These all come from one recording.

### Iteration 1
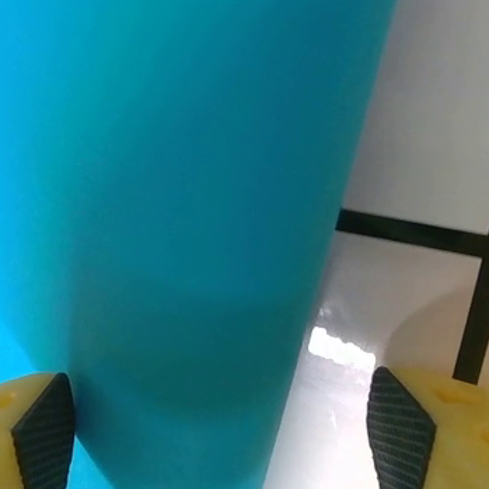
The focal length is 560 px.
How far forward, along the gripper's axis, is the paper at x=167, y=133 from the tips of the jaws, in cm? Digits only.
1.6
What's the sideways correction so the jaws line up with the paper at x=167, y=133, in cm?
0.9 left

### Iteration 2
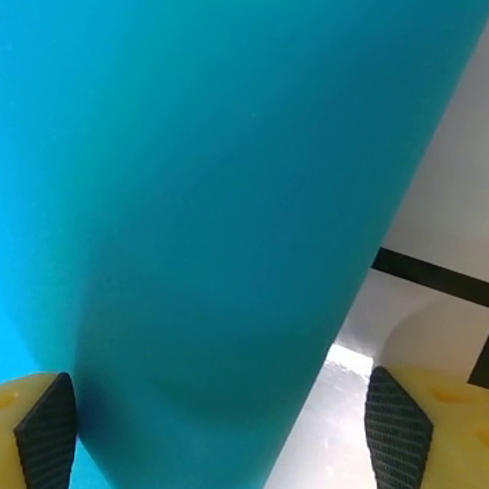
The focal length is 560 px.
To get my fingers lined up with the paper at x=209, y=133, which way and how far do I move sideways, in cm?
0.2 left
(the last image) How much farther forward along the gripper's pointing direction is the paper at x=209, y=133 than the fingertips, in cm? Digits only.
1.6
